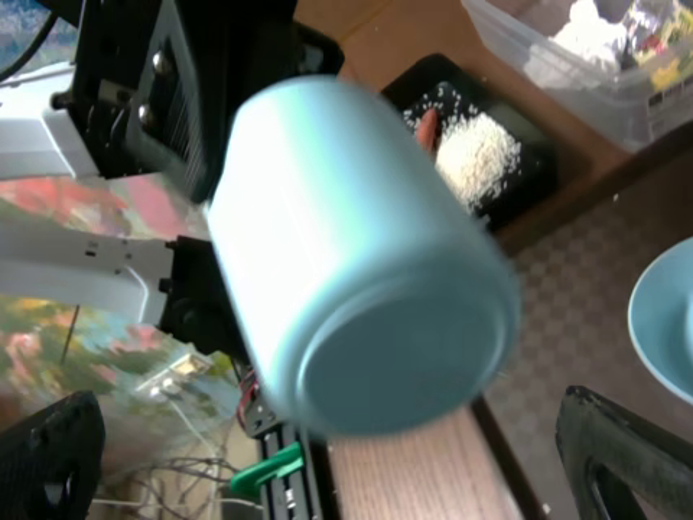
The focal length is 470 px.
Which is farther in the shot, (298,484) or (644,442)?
(298,484)

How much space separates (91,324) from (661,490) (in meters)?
1.372

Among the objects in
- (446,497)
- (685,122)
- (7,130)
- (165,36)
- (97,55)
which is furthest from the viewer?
(685,122)

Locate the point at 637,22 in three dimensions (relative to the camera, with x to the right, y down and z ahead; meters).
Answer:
(0.275, -0.225, 0.455)

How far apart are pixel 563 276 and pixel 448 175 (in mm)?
178

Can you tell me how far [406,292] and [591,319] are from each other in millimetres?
327

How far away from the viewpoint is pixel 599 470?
85 mm

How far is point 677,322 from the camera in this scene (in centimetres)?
32.2

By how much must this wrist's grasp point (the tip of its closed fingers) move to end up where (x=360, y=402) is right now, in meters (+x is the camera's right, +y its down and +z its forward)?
(0.009, -0.005, 0.001)

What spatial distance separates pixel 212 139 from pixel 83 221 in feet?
3.349

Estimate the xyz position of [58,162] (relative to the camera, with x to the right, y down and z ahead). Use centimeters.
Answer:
(-17.8, -6.0, 27.8)

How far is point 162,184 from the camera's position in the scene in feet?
3.211

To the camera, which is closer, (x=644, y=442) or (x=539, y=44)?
(x=644, y=442)

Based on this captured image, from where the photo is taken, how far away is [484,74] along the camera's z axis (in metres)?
0.571

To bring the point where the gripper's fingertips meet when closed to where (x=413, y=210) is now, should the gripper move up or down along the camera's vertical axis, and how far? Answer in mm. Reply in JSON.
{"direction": "up", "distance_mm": 44}

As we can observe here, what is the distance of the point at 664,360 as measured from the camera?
310 millimetres

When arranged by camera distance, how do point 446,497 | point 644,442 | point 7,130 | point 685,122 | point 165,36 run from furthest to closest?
point 685,122 → point 446,497 → point 7,130 → point 165,36 → point 644,442

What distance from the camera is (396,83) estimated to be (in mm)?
601

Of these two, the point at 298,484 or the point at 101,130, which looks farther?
the point at 298,484

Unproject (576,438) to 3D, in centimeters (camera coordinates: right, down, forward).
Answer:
(4.4, 3.4, 9.2)

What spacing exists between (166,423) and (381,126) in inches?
66.31

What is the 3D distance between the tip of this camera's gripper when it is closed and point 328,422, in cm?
0.3

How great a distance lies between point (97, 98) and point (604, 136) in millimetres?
420

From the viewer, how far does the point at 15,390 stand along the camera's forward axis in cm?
132.6

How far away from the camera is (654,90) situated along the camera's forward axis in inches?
13.91

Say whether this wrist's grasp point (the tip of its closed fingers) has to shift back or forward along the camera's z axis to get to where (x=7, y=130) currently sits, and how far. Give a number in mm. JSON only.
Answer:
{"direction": "forward", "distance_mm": 167}

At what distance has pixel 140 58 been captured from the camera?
0.609 feet
